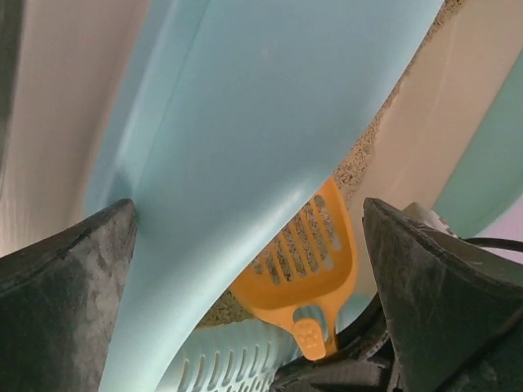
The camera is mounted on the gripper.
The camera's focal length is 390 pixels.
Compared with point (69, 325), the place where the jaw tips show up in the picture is higher.
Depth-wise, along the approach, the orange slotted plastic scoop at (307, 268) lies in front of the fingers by 0.03m.
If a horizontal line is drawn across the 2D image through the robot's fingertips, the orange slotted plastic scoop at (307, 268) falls below it.
